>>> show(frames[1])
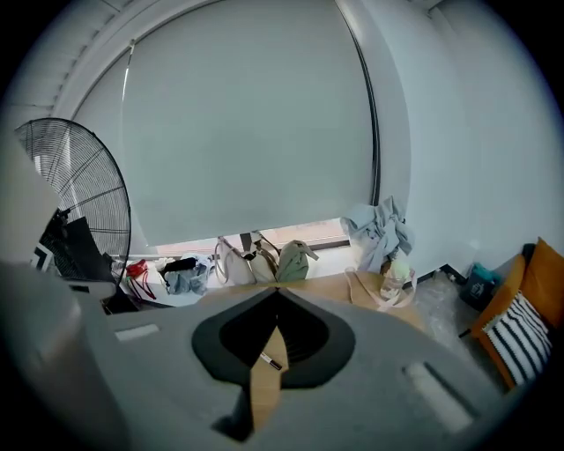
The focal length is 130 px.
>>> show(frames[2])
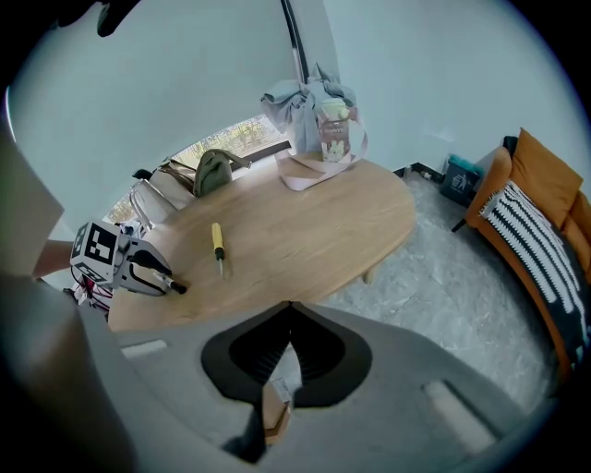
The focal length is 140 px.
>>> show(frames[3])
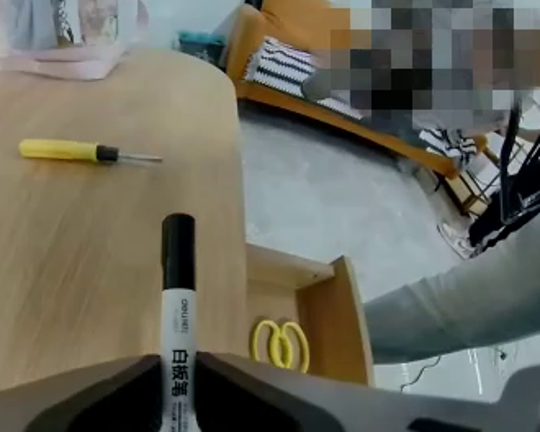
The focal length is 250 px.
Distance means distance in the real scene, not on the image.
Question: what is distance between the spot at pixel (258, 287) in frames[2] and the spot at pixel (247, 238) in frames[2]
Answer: about 10.7 cm

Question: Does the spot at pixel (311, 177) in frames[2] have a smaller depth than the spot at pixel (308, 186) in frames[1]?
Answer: yes

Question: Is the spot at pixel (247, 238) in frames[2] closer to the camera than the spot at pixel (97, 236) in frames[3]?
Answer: no

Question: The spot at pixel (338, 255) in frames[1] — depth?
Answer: about 86.0 cm

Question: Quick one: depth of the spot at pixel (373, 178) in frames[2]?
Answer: about 31.1 cm

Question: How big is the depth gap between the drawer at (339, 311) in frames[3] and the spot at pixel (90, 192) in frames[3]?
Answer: about 13.0 cm

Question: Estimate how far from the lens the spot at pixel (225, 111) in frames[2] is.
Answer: about 50.7 cm

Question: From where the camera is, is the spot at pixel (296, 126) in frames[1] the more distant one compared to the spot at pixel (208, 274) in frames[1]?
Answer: no

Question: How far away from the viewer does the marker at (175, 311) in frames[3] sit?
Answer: about 9.7 cm

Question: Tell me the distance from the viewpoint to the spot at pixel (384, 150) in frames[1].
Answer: about 62.4 cm

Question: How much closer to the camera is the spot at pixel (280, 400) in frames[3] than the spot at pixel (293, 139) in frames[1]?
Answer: 58.3 cm

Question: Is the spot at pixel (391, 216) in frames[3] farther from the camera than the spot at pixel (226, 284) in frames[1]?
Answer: yes

